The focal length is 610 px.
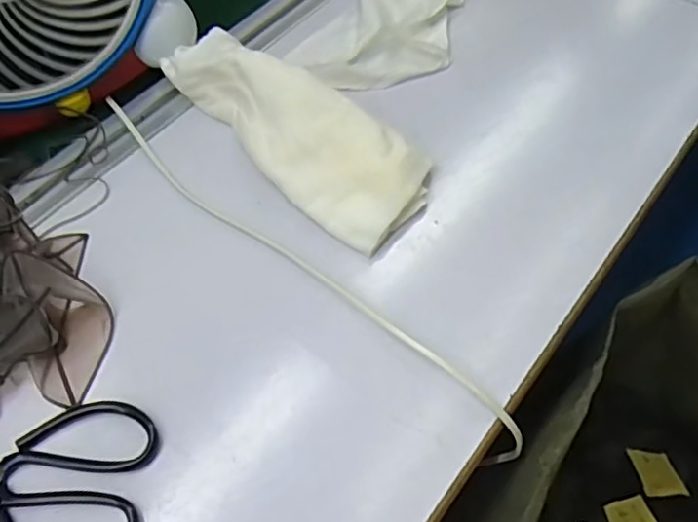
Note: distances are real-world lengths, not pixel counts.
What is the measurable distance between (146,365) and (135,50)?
0.570 metres

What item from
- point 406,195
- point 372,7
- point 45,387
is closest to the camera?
point 45,387

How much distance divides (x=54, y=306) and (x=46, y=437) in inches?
3.01

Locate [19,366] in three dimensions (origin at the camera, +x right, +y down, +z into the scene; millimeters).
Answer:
(-181, 58, 333)

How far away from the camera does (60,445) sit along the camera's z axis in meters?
0.317

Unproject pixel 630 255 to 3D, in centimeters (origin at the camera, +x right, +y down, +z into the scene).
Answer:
(58.3, -1.1, 125.7)

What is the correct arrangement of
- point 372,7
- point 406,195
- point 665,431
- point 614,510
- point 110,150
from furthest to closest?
1. point 665,431
2. point 614,510
3. point 372,7
4. point 110,150
5. point 406,195

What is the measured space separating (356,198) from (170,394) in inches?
25.94

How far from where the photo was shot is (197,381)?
3.122 ft

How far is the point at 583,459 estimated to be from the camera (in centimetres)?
71.2

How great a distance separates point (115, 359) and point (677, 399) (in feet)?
2.485

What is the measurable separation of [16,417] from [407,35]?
377mm

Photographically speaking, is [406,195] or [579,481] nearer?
[406,195]

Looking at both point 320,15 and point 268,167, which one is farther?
point 320,15

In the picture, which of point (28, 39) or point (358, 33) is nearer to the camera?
point (28, 39)

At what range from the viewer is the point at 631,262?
49.14 inches

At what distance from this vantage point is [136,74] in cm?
45.5

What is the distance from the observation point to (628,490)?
671 mm

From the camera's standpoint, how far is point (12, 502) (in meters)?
0.295

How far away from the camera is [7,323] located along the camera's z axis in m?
0.335

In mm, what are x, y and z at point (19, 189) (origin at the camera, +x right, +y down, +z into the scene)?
(-222, -48, 410)

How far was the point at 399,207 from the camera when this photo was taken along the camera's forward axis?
14.75 inches

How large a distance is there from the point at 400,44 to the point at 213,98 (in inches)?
6.08
